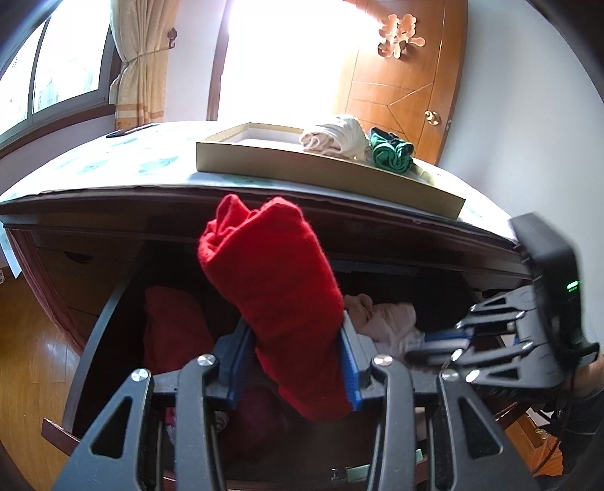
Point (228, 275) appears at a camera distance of 3.6 inches.
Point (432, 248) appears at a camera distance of 8.7 inches.
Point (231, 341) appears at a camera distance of 3.7 inches.
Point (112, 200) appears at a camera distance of 6.3 inches.
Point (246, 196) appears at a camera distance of 7.0 inches.
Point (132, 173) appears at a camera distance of 7.3 inches.
